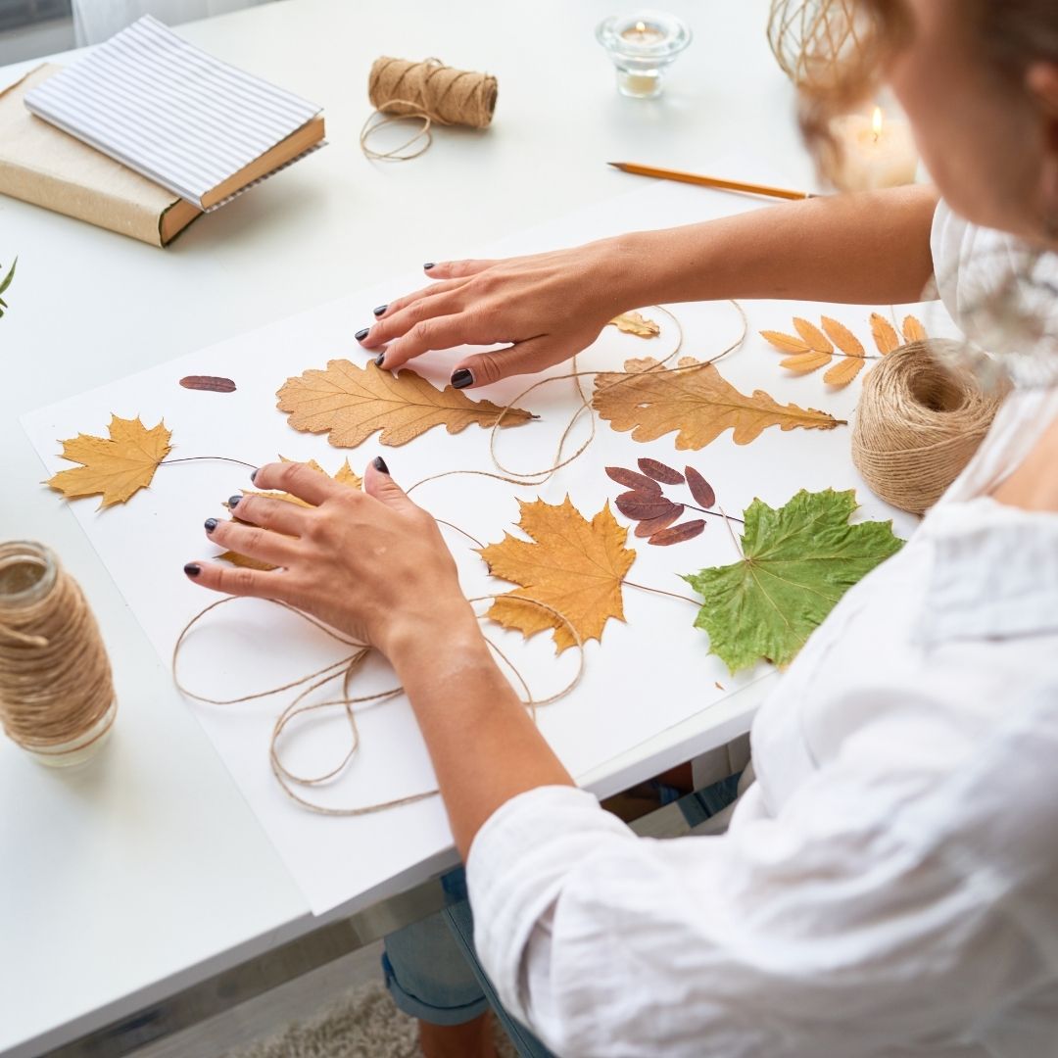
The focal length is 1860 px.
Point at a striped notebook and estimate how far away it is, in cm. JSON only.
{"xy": [177, 115], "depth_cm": 141.8}
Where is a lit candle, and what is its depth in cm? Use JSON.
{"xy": [874, 151], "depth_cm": 141.9}
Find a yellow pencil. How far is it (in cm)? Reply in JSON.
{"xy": [710, 181], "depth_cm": 143.9}
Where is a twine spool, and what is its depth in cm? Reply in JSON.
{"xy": [920, 423], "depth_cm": 117.2}
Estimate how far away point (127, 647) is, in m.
1.14
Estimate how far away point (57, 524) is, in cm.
120.0
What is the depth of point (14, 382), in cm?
128.2
